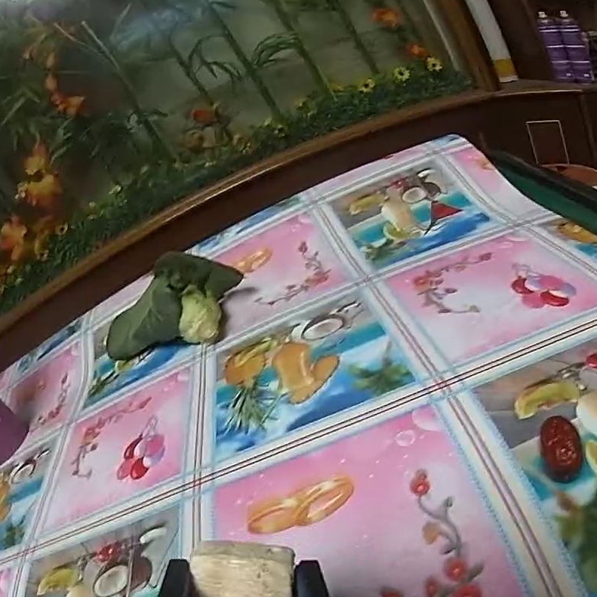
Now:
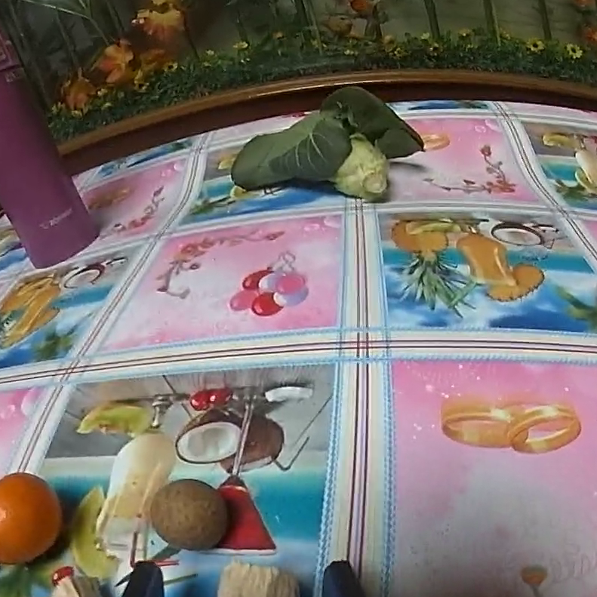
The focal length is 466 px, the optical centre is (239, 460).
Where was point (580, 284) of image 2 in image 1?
[371, 352]
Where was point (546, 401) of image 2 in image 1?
[325, 477]
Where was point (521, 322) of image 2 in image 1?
[312, 416]
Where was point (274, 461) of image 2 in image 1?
[147, 584]
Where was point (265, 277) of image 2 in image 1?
[138, 444]
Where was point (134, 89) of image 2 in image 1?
[37, 259]
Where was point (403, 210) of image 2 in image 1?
[234, 343]
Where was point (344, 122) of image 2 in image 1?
[170, 287]
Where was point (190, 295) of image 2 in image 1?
[92, 474]
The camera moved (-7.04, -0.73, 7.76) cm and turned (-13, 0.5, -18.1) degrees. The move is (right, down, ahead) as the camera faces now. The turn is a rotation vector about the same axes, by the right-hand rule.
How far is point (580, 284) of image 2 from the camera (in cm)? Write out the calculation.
Match in image 1: (371, 352)
Lens distortion: too large to triangulate
Depth by eye ≈ 17.9 cm
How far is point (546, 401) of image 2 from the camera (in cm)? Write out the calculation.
Match in image 1: (325, 477)
Lens distortion: too large to triangulate
Depth by eye ≈ 14.5 cm
